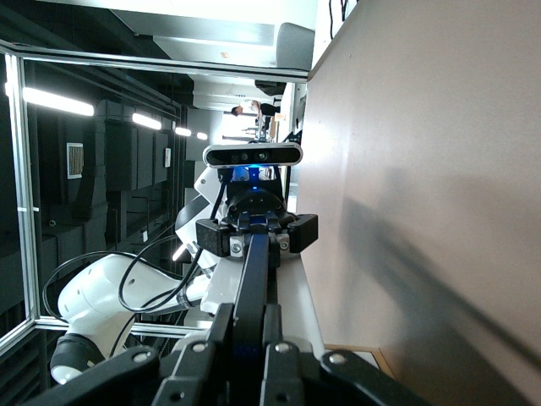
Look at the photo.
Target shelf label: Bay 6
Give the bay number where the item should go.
Bay 6
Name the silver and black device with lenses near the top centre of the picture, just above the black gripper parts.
A camera
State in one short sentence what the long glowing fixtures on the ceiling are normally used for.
They are used to light up the room.
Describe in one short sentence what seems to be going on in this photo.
A robot setup with a white arm and a black gripper seems to be idle, with nothing clearly being worked on.
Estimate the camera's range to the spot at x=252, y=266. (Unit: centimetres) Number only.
18.9
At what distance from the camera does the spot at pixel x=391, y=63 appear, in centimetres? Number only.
42.6
